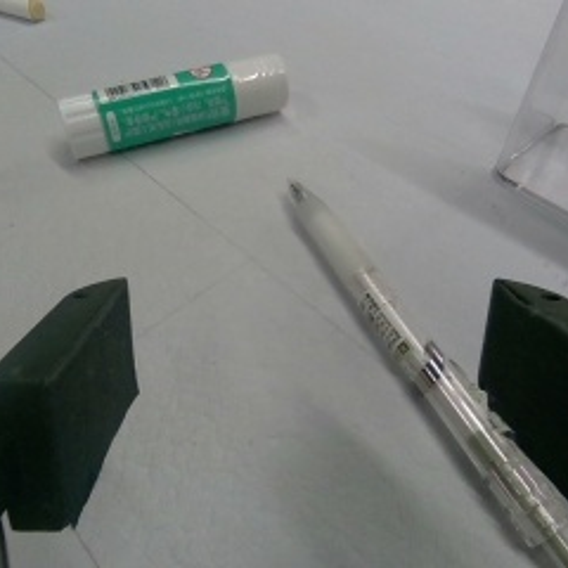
How wide does the green-and-white glue stick measure?
[1] 0.024 metres
[2] 0.014 metres
1
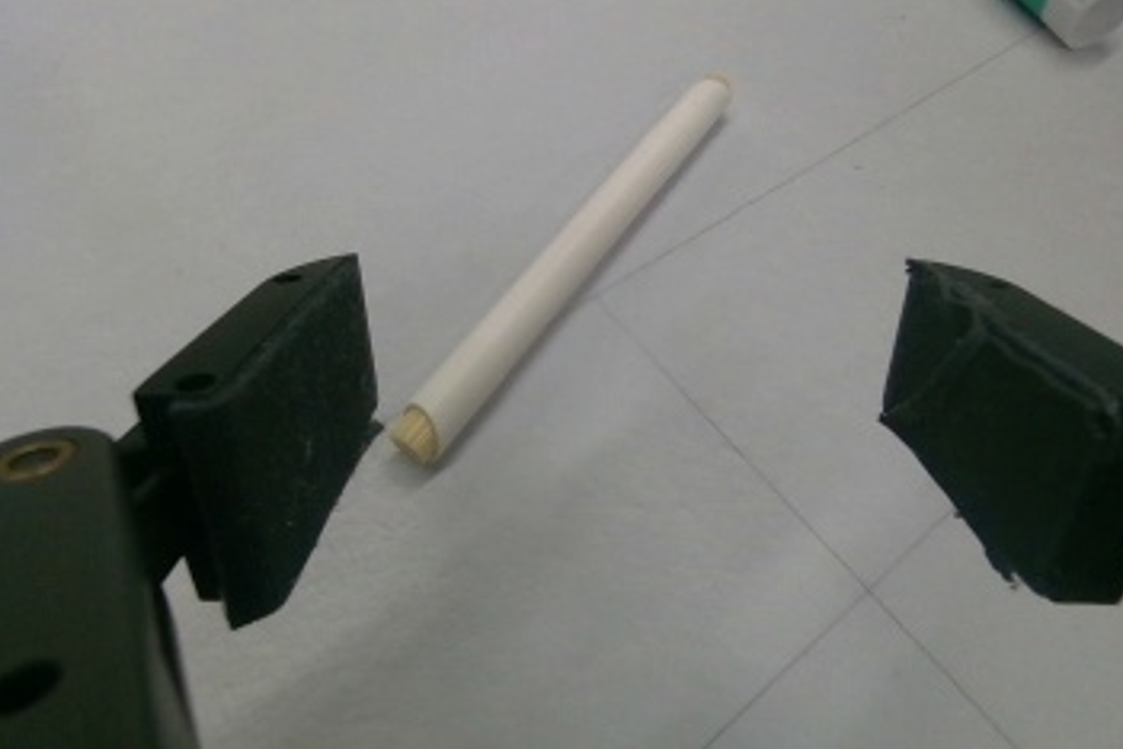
How wide does the white stick measure?
[1] 0.057 metres
[2] 0.013 metres
[3] 0.028 metres
2
